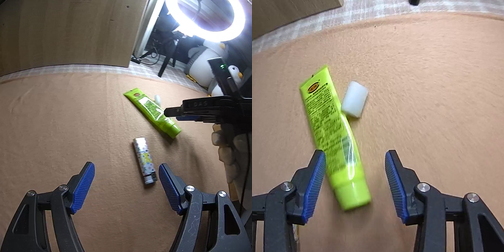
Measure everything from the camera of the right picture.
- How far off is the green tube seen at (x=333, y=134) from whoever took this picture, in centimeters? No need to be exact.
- around 15 cm
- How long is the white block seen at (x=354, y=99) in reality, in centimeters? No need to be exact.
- around 3 cm
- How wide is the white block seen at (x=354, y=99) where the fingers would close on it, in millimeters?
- around 20 mm
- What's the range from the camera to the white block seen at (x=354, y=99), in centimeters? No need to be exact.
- around 16 cm
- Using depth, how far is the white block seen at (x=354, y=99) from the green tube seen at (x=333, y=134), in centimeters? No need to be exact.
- around 4 cm
